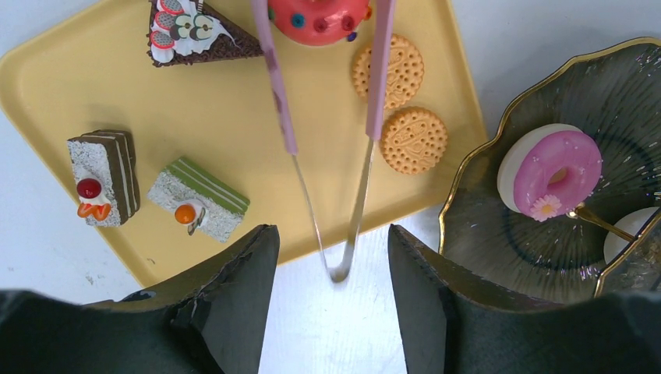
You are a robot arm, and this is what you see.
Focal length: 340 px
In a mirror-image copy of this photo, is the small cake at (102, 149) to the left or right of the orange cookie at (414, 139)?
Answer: Right
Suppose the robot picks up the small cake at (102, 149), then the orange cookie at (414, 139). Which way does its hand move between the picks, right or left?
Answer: Right
